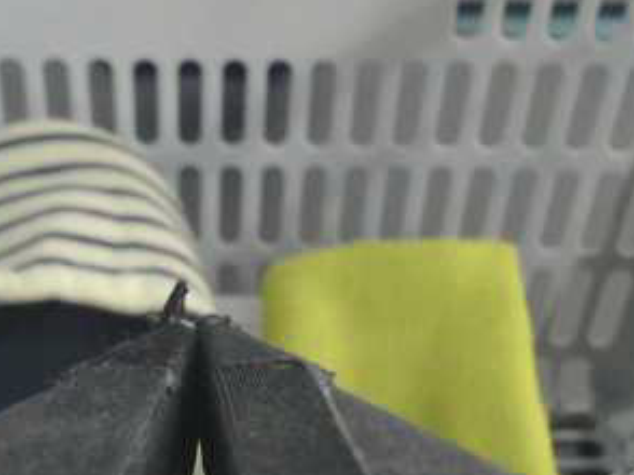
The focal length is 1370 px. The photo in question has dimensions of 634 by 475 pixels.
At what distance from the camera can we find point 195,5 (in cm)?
47.8

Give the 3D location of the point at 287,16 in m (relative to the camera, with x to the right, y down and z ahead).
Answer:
(-0.010, -0.077, 0.484)

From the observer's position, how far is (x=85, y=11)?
476 millimetres

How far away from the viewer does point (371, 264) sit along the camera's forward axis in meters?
0.458

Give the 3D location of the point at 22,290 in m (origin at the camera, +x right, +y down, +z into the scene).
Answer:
(-0.085, 0.015, 0.393)

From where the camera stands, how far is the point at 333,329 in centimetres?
44.1

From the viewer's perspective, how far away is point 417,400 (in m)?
0.420

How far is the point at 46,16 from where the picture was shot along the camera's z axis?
47.5 cm

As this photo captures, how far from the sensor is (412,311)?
0.444 meters

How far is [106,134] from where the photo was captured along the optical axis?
0.495 meters

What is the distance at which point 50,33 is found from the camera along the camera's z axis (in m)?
0.479
